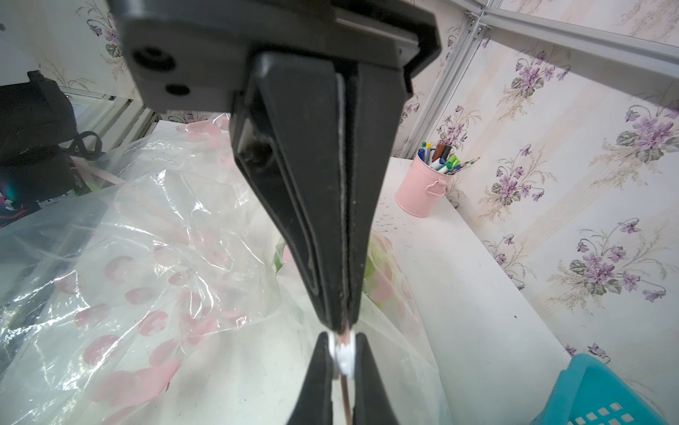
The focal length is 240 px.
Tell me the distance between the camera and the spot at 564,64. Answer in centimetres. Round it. 47 centimeters
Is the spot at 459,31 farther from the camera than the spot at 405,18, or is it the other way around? the spot at 459,31
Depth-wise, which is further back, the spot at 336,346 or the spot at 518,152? the spot at 518,152
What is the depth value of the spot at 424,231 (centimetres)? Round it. 53 centimeters
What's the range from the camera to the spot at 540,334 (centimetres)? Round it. 42 centimeters
